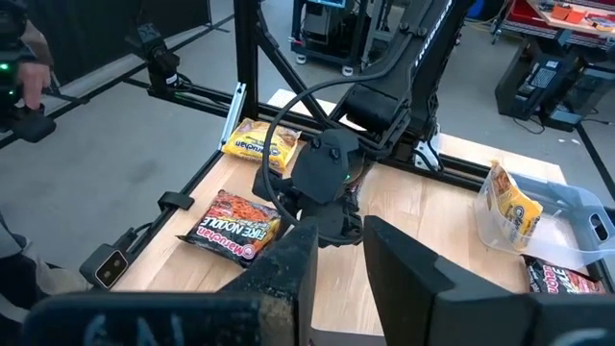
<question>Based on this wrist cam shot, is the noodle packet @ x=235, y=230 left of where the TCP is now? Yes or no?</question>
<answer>yes</answer>
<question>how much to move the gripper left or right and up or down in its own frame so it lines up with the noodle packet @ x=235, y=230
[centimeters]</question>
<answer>left: 12.8 cm, down: 20.1 cm</answer>
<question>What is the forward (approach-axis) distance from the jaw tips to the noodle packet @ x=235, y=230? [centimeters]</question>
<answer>33.7 cm</answer>
